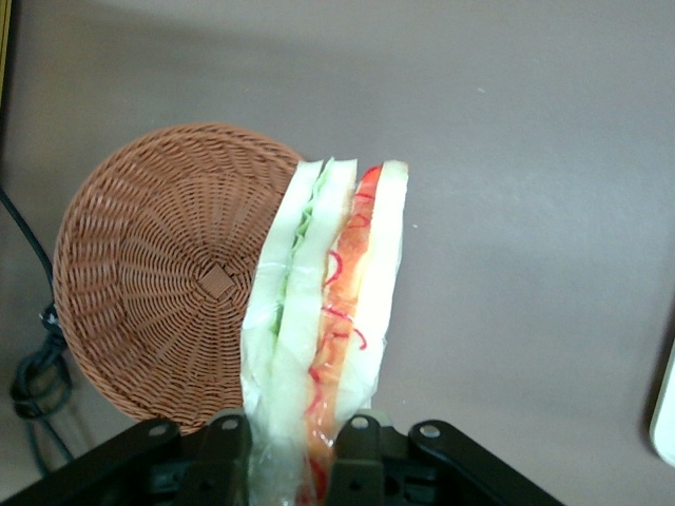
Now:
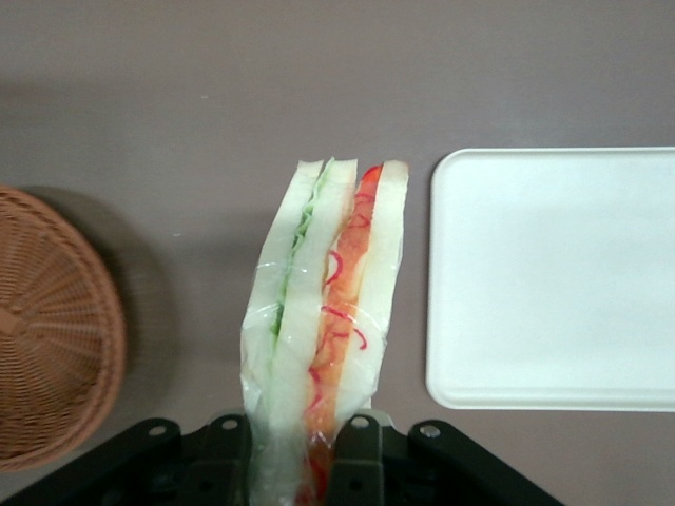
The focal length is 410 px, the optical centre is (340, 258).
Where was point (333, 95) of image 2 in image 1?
[619, 113]
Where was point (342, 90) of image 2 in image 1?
[629, 109]
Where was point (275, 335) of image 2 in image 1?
moved
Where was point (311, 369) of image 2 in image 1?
moved
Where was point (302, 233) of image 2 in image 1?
moved
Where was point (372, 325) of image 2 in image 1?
moved
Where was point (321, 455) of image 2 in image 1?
moved
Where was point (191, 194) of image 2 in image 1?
[440, 187]
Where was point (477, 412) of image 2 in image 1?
out of view
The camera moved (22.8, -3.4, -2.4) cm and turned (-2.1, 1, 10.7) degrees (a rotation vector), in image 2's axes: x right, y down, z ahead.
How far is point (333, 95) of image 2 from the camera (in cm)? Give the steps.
Same point in image 1: (619, 113)
Lens distortion: small
Corrected for the turn = (619, 113) rotated by (2.1, -1, -10.7) degrees = (580, 48)
Shift in x = 580 - 333 = 247 px
Pixels from centre = 580 - 340 = 240 px
Depth = (focal length * move right - pixels from centre * move ahead) / shift = (410 * 22.8 - 240 * (-2.4)) / 247 = (9348 - (-576)) / 247 = 9924 / 247 = 40.2 cm
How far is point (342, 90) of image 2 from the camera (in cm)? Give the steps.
Same point in image 1: (629, 109)
Lens distortion: small
Corrected for the turn = (629, 109) rotated by (2.1, -1, -10.7) degrees = (589, 43)
Shift in x = 589 - 342 = 247 px
Pixels from centre = 589 - 340 = 249 px
Depth = (focal length * move right - pixels from centre * move ahead) / shift = (410 * 22.8 - 249 * (-2.4)) / 247 = (9348 - (-597.6)) / 247 = 9945.6 / 247 = 40.3 cm
